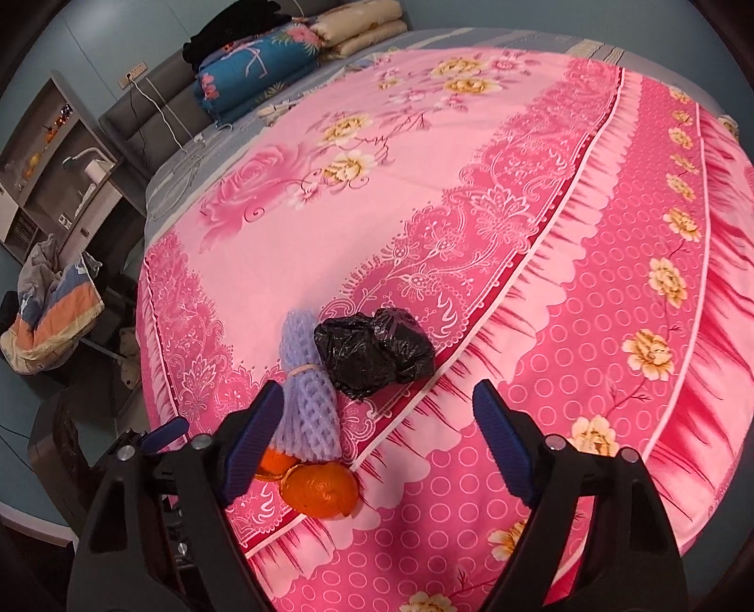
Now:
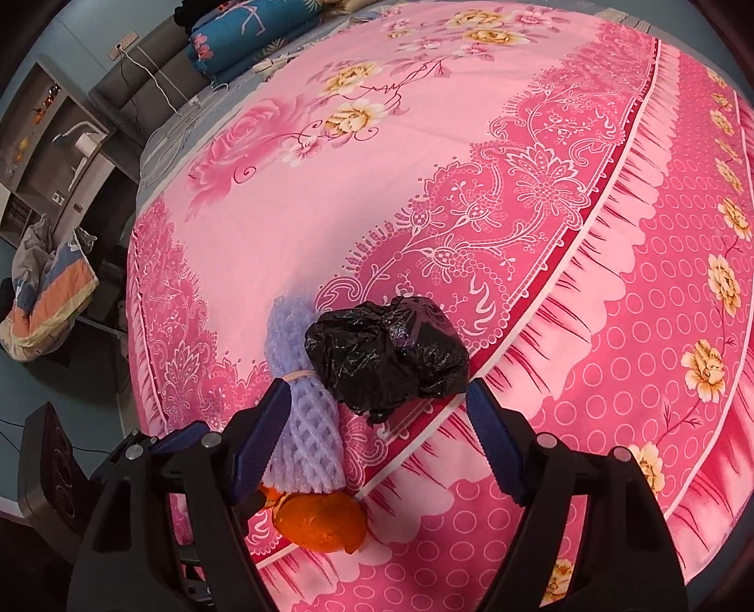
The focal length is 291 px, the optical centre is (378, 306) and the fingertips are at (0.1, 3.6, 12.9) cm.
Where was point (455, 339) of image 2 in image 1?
[423, 336]
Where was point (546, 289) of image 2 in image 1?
[497, 300]
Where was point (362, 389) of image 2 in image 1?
[355, 370]
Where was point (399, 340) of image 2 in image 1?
[381, 335]
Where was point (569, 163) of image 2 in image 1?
[522, 199]
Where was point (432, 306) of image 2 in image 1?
[406, 314]
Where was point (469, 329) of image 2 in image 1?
[437, 333]
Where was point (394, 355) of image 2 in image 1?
[378, 345]
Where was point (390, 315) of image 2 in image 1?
[374, 319]
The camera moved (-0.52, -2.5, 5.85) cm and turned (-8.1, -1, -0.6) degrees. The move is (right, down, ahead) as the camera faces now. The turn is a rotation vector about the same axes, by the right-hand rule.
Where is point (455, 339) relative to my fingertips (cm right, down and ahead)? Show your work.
Same point in image 1: (423, 336)
Lens distortion: small
Corrected for the turn = (423, 336) rotated by (8.1, 1, 0.6) degrees = (428, 295)
Disparity in y = 295 - 339 = -44 px
Pixels from centre = 295 - 306 = -11 px
Depth = (focal length × move down - pixels from centre × move ahead) / disparity = (291 × (-2.5) - (-11) × 5.85) / (-44) = (-727.5 - (-64.35)) / (-44) = -663.15 / (-44) = 15.1 cm
Right of the camera = (x - centre x) × depth / focal length = (455 - 378) × 15.1 / 291 = 4.0 cm
Down from the camera = (y - centre y) × depth / focal length = (339 - 306) × 15.1 / 291 = 1.7 cm
From the fingertips = (right, down, depth) - fingertips = (4.0, 1.7, 15.1) - (0.1, 3.6, 12.9) = (3.9, -1.9, 2.2) cm
Between the fingers? no
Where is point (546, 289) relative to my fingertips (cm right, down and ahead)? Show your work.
Same point in image 1: (497, 300)
Lens distortion: too large to triangulate
Estimated depth ≈ 16.6 cm
Right of the camera ≈ 10.9 cm
Down from the camera ≈ -1.1 cm
From the fingertips = (right, down, depth) - fingertips = (10.9, -1.1, 16.6) - (0.1, 3.6, 12.9) = (10.8, -4.7, 3.7) cm
Between the fingers? no
